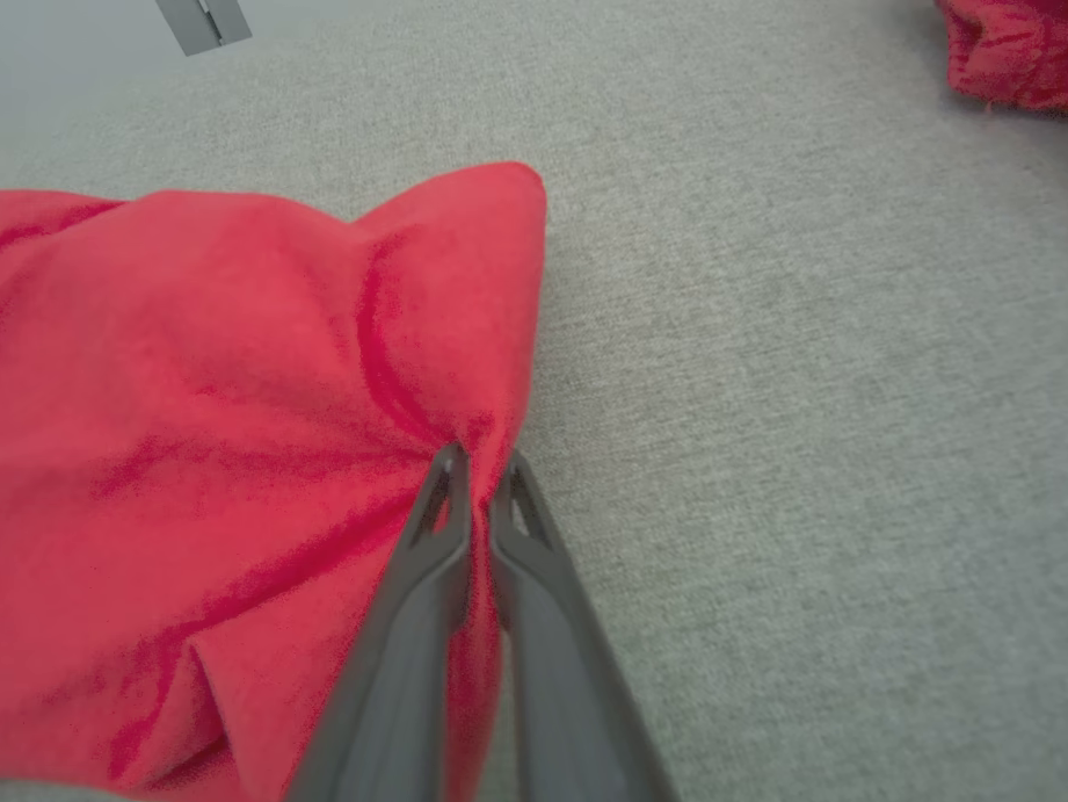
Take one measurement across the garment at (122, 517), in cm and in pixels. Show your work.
Real size: about 13.3 cm
Opposite edges: (105, 790), (143, 198)
Size in the image = sqrt((143 - 105)^2 + (790 - 198)^2) = 593 px
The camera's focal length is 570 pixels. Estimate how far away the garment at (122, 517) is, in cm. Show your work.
Depth = focal length * real size / size in the image = 570 * 13.3 / 593 = 12.8 cm
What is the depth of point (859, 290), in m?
0.138
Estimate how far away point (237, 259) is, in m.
0.123
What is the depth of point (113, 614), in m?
0.111
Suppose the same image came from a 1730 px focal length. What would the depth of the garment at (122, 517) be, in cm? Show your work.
Depth = focal length * real size / size in the image = 1730 * 13.3 / 593 = 38.8 cm
